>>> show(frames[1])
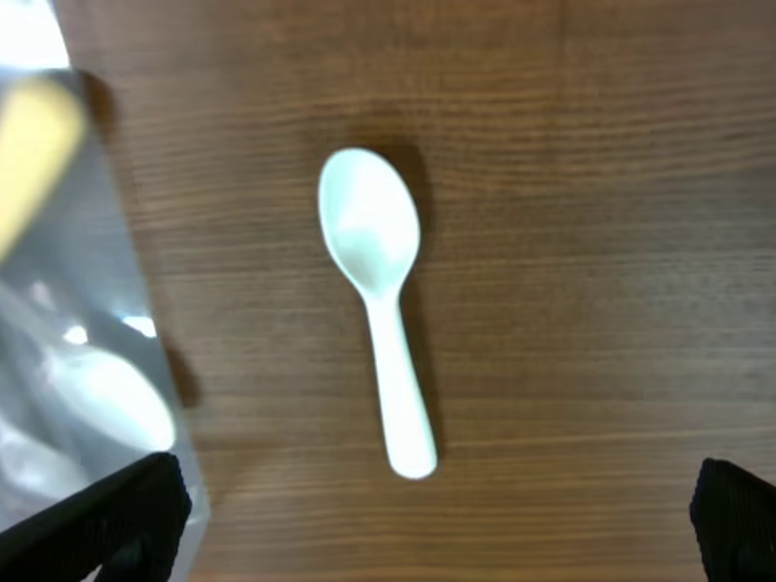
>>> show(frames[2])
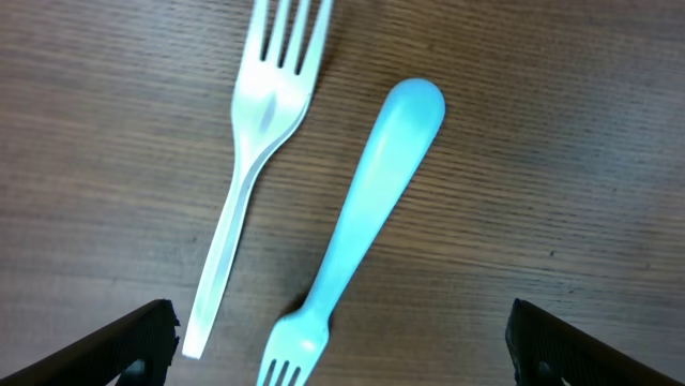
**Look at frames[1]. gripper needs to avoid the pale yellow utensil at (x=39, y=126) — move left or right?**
right

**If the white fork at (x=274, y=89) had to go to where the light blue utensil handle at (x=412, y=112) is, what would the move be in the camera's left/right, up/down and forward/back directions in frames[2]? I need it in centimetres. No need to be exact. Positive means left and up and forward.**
-5, -1, 0

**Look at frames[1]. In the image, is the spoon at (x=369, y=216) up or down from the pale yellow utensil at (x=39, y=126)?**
down

